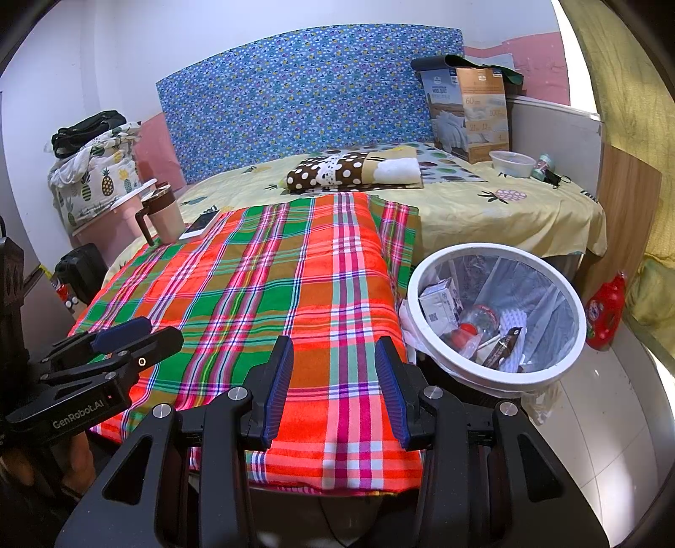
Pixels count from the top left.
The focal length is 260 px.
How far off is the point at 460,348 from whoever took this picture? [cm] Approximately 25 cm.
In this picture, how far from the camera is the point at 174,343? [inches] I'd estimate 6 in.
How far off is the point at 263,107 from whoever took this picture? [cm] Close to 125 cm.
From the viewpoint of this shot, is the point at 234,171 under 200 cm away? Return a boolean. True
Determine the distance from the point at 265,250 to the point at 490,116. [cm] They're about 126 cm apart.
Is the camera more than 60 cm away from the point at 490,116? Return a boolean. True
